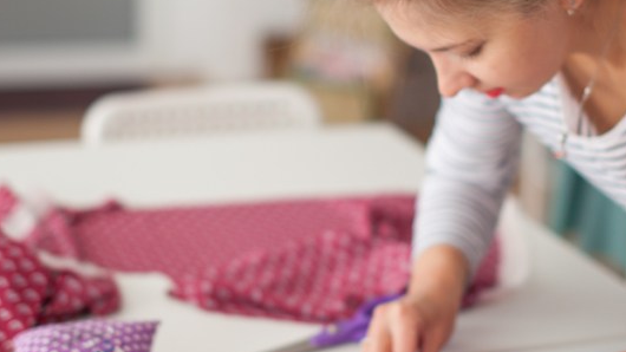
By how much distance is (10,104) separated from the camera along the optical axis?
434 centimetres

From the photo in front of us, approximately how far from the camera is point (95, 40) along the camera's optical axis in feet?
15.4

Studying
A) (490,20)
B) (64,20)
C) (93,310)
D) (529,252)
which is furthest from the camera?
(64,20)

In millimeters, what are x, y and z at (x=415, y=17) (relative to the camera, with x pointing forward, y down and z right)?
(1125, -150, 97)

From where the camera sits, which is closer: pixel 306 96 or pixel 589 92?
pixel 589 92

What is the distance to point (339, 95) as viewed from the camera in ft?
12.0

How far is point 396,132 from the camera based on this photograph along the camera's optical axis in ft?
7.13

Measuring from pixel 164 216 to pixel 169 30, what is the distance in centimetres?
312

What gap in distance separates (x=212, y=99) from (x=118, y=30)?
104 inches

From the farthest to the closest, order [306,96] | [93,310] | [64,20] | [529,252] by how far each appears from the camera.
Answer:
[64,20] > [306,96] > [529,252] > [93,310]

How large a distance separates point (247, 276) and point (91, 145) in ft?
1.91

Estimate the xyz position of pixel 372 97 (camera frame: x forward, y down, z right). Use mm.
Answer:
(3655, -241, 184)

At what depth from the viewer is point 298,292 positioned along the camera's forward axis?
150 centimetres

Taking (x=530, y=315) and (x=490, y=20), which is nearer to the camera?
(x=490, y=20)

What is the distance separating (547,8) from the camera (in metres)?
1.13

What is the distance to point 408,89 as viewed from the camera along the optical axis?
3.51 meters

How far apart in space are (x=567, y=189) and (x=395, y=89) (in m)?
0.72

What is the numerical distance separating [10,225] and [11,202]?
45 mm

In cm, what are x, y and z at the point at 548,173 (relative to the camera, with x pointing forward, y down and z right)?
(311, -1, 62)

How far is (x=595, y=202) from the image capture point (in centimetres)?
296

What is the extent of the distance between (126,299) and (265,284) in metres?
0.17

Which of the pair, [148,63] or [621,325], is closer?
[621,325]

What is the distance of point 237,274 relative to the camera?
4.95 ft
